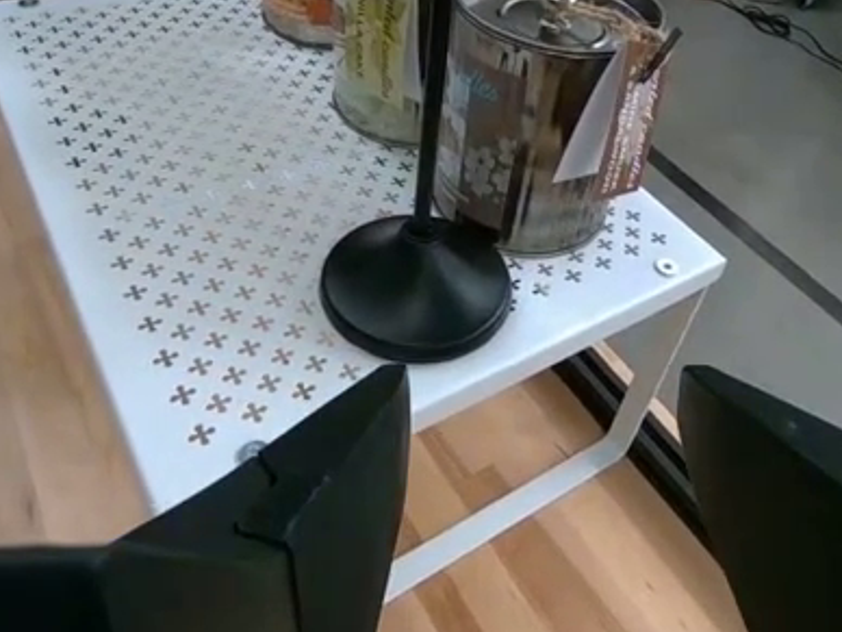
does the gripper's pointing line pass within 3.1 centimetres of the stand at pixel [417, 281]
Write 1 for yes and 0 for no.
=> 0
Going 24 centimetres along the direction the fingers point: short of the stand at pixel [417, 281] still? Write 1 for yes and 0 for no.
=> 0
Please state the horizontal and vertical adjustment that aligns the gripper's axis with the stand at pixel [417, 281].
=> left 3.5 centimetres / down 3.0 centimetres
